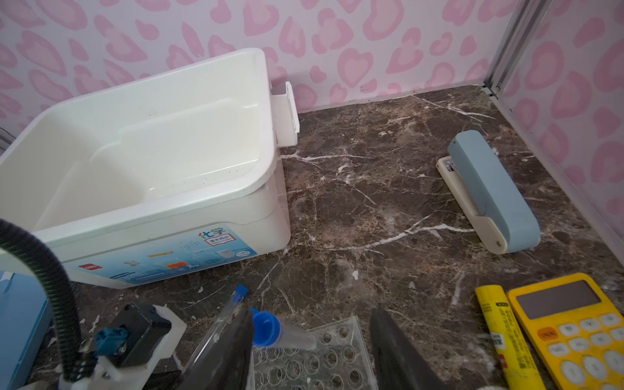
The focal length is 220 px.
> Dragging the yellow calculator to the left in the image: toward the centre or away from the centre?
Toward the centre
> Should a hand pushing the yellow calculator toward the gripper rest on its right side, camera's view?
Yes
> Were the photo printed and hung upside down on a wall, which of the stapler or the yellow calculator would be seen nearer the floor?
The stapler
